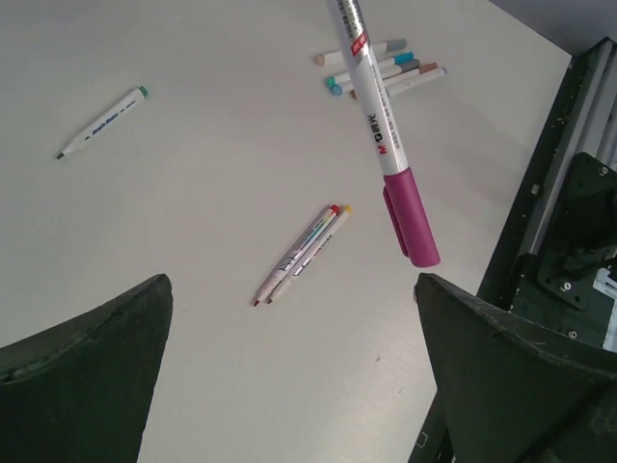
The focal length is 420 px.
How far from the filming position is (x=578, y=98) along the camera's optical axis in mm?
577

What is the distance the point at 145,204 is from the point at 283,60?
23.2 centimetres

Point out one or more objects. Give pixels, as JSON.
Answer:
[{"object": "slim white-barrelled marker pen", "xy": [375, 106]}]

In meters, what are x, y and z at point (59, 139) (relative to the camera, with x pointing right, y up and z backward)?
(-0.246, 0.091, -0.401)

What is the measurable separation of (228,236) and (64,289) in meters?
0.15

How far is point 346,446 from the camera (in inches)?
15.21

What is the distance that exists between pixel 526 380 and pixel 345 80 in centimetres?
45.5

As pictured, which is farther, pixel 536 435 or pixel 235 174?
pixel 235 174

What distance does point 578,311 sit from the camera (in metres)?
0.47

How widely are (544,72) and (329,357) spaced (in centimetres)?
48.8

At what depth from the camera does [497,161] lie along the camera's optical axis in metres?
0.51

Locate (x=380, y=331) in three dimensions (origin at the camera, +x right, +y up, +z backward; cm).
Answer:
(7.3, -10.2, -42.3)

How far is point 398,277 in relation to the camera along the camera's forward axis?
0.44 metres

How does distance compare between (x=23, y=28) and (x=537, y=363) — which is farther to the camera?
(x=23, y=28)

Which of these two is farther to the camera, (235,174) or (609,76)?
(609,76)

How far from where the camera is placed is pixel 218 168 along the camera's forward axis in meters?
0.43

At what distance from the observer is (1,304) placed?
35.3 cm

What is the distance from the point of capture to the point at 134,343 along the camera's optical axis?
11.3 centimetres
